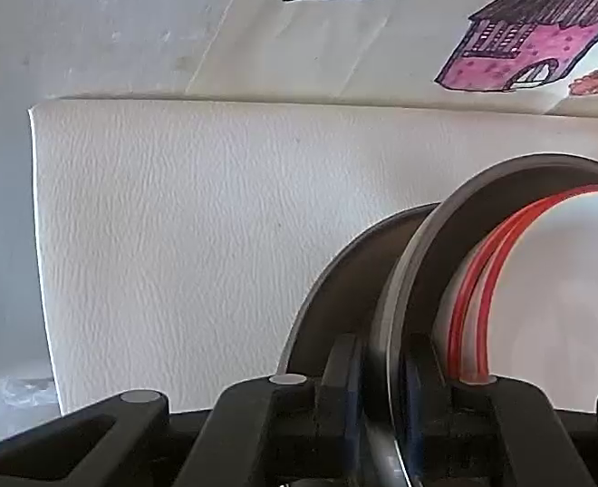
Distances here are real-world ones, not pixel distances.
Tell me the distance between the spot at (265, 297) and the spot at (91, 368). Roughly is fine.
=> 0.06 m
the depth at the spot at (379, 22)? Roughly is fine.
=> 0.23 m
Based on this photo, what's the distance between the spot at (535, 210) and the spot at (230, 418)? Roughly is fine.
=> 0.10 m
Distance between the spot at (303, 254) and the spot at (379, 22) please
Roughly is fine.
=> 0.09 m
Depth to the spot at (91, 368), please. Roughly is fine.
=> 0.19 m
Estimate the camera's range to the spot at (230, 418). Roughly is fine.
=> 0.09 m
